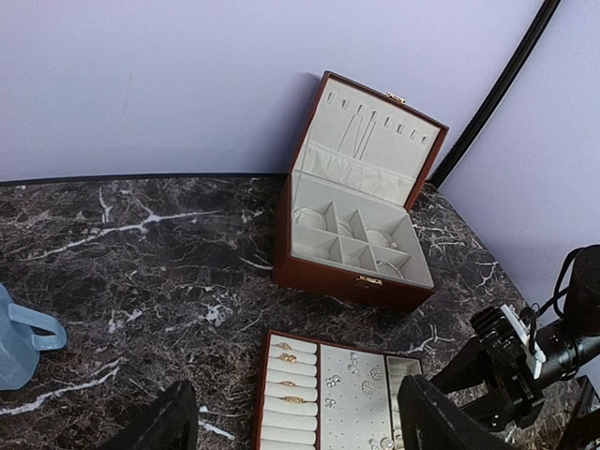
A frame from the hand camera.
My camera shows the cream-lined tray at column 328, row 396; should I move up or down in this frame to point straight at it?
down
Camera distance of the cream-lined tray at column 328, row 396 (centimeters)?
30.4
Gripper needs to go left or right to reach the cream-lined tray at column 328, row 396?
right
